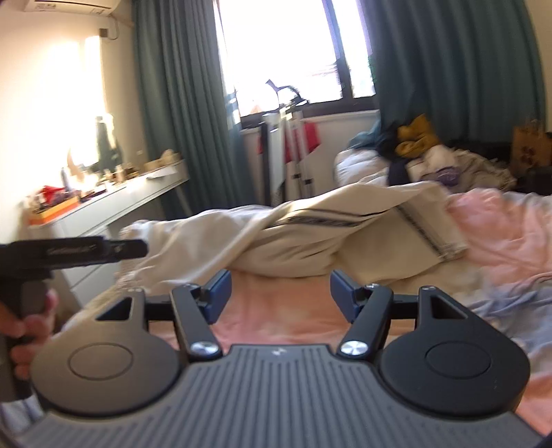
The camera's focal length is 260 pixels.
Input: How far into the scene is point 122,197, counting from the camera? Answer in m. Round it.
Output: approx. 1.30 m
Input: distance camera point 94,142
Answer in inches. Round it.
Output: approx. 58 in
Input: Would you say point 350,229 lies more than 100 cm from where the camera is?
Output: no
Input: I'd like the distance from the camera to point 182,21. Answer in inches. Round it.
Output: approx. 60 in
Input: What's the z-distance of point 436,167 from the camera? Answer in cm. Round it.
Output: approx. 102 cm
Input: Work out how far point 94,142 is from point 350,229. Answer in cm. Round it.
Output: approx. 190 cm
